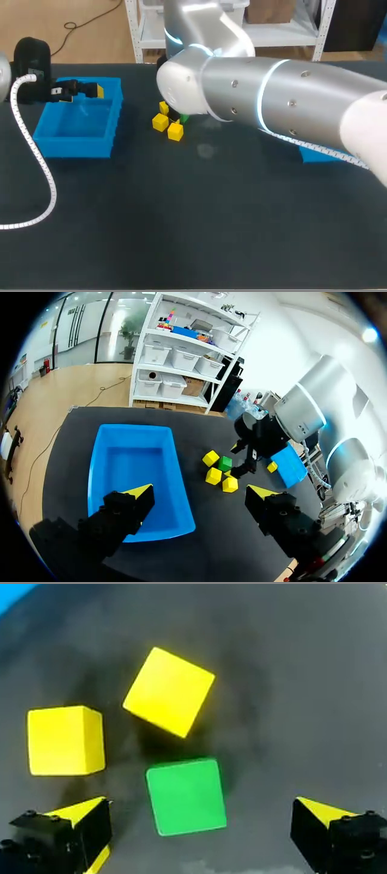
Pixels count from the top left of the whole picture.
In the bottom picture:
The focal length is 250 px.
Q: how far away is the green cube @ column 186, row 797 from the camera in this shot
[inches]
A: 3.9 in
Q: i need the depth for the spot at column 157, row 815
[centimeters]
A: 9.9 cm
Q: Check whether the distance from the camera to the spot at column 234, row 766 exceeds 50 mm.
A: yes
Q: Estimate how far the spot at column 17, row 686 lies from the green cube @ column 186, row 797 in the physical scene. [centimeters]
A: 12.1 cm
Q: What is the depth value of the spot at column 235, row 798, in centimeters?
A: 12.6 cm
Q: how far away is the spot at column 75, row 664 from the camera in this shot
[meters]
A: 0.129 m
